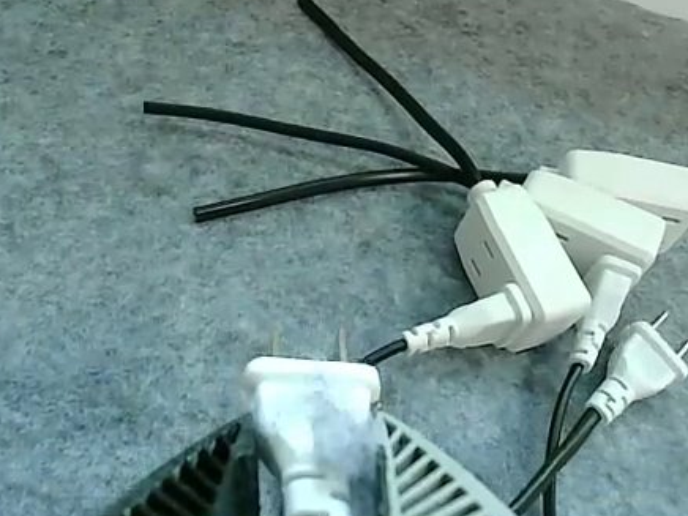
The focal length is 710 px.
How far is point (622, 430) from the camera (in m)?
0.225
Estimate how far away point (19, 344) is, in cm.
20.2
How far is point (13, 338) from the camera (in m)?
0.202
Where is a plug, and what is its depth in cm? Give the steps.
Position in the image: (646, 366)
Endpoints: (620, 338), (653, 395)
Size in pixels = sqrt((653 - 620)**2 + (395 - 338)**2) = 66 px
Real size ~ 2.0 cm
Depth = focal length * real size / size in pixels = 710 * 2.0 / 66 = 21.5 cm
